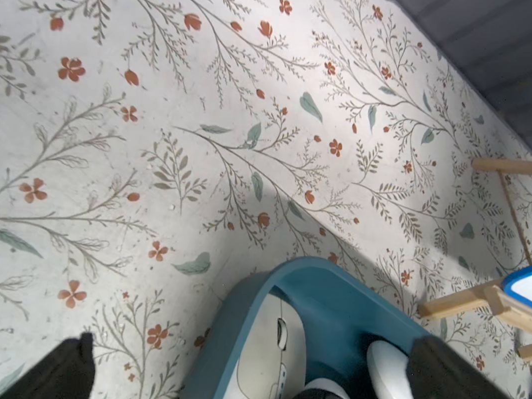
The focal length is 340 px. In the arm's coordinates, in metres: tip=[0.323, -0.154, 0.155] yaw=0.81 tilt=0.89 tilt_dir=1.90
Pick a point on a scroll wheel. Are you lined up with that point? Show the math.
Scroll wheel: at (281, 324)
Where the gripper would land if lowered straight down: (136, 307)
Gap right in the picture ≈ 0.090 m
Gap up in the picture ≈ -0.011 m
Picture right, in the arm's axes = (cos(yaw), sin(yaw)) = (cos(0.81), sin(0.81)) = (0.689, 0.724)
Picture up, in the arm's axes = (-sin(yaw), cos(yaw)) = (-0.724, 0.689)
Move = gap right × picture right + gap up × picture up = 0.090 × (0.689, 0.724) + (-0.011) × (-0.724, 0.689) = (0.070, 0.058) m
New position = tip + move = (0.323, -0.154) + (0.070, 0.058) = (0.393, -0.096) m
Distance to move = √(0.070² + 0.058²) = 0.091 m
Lined up (within 0.02 m)? 0.091 ≥ 0.02, so no
